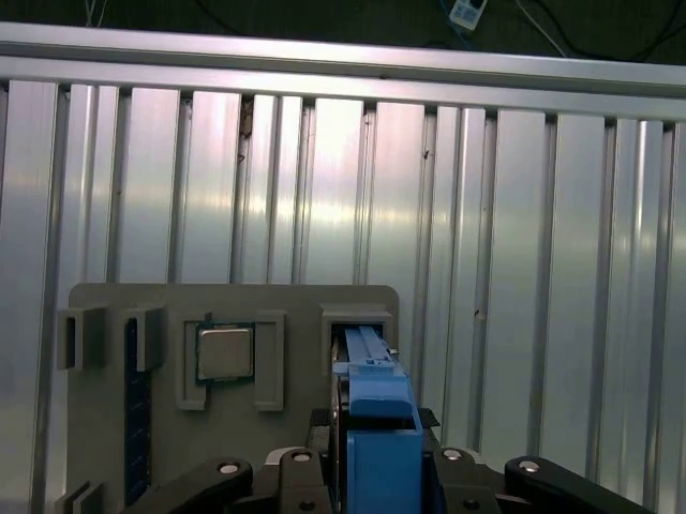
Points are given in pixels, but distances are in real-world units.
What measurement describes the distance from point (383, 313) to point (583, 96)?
0.20 meters

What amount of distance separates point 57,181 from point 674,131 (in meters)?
0.41

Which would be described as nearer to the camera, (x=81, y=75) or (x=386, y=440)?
(x=386, y=440)

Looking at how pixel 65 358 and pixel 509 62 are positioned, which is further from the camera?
pixel 509 62

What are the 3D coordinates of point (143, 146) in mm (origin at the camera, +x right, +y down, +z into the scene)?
(-129, -76, 274)

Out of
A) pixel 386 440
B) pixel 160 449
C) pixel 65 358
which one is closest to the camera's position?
pixel 386 440

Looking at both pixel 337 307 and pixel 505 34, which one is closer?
pixel 337 307

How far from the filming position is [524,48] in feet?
3.64

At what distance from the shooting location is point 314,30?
1107mm

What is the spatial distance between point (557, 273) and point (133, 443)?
0.928 feet

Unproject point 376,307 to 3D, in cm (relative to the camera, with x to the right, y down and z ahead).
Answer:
(2.2, 2.7, 25.9)

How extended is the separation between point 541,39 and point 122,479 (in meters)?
1.30

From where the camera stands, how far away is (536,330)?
0.907 feet

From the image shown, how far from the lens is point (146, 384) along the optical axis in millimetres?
258

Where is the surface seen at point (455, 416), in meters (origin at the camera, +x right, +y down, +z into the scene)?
(0.073, 0.099, 0.274)

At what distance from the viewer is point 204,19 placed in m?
1.11

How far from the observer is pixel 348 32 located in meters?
1.11

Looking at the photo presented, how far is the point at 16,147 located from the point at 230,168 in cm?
14.1

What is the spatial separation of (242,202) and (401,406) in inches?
7.59

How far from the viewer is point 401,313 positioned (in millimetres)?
273

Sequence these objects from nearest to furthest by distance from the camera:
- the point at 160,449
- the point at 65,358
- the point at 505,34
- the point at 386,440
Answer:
1. the point at 386,440
2. the point at 65,358
3. the point at 160,449
4. the point at 505,34

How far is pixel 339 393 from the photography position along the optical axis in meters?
0.14

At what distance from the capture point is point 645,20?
44.14 inches
